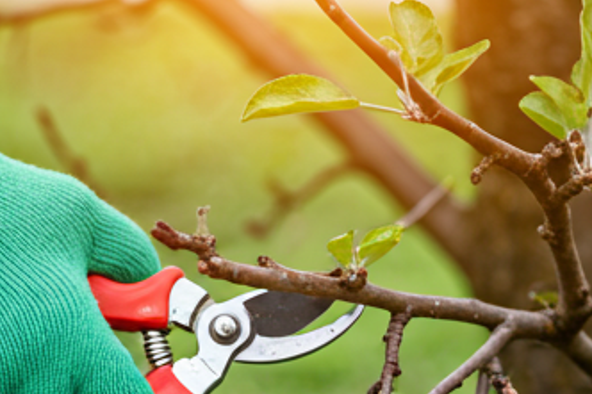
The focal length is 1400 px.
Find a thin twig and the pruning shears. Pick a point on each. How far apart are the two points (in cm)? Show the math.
Thin twig: pixel (352, 295), depth ≈ 45.7 cm
Pruning shears: pixel (213, 332), depth ≈ 54.9 cm
Difference across the image ≈ 4.5 cm
Depth difference = 54.9 - 45.7 = 9.2 cm
Distance = √(difference across the image² + depth difference²) = √(4.5² + 9.2²) = 10.2 cm
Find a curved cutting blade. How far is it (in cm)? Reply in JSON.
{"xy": [296, 341], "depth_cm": 54.0}
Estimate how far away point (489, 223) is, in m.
0.743
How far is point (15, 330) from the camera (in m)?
0.540
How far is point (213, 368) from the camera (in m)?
0.549
